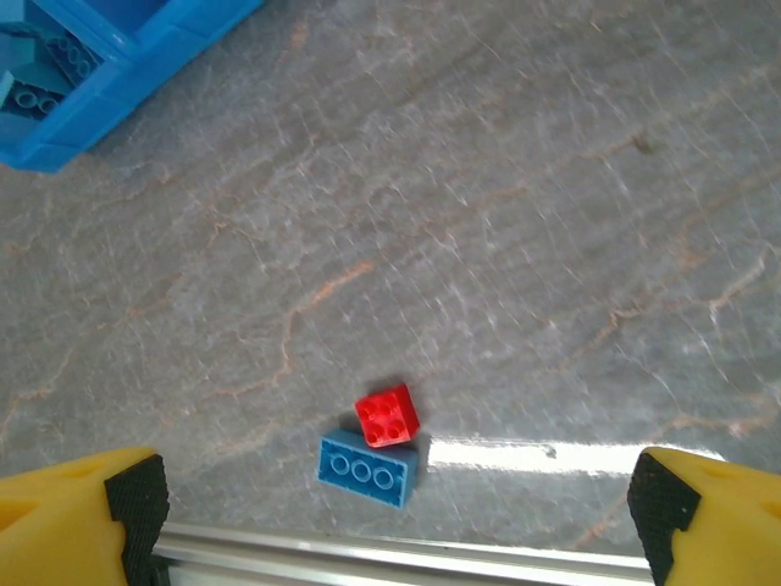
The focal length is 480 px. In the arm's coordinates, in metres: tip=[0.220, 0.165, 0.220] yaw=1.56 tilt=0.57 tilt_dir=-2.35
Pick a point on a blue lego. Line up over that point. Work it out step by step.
Blue lego: at (381, 475)
Where the gripper would land: (544, 325)
Error right in the image ≈ -0.099 m
Error up in the image ≈ -0.102 m
Image right, in the arm's axes = (cos(yaw), sin(yaw)) = (cos(1.56), sin(1.56)) = (0.011, 1.000)
Image up, in the arm's axes = (-sin(yaw), cos(yaw)) = (-1.000, 0.011)
Move = error right × image right + error up × image up = -0.099 × (0.011, 1.000) + (-0.102) × (-1.000, 0.011) = (0.101, -0.100) m
New position = tip + move = (0.220, 0.165) + (0.101, -0.100) = (0.321, 0.065) m
Distance to move = √(0.101² + (-0.100)²) = 0.142 m
Lined up to begin with (within 0.02 m)? 0.142 ≥ 0.02, so no
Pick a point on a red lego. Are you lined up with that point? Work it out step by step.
Red lego: at (386, 414)
Where the gripper would land: (544, 325)
Error right in the image ≈ -0.092 m
Error up in the image ≈ -0.059 m
Image right, in the arm's axes = (cos(yaw), sin(yaw)) = (cos(1.56), sin(1.56)) = (0.011, 1.000)
Image up, in the arm's axes = (-sin(yaw), cos(yaw)) = (-1.000, 0.011)
Move = error right × image right + error up × image up = -0.092 × (0.011, 1.000) + (-0.059) × (-1.000, 0.011) = (0.058, -0.093) m
New position = tip + move = (0.220, 0.165) + (0.058, -0.093) = (0.278, 0.072) m
Distance to move = √(0.058² + (-0.093)²) = 0.110 m
Lined up (within 0.02 m)? 0.110 ≥ 0.02, so no
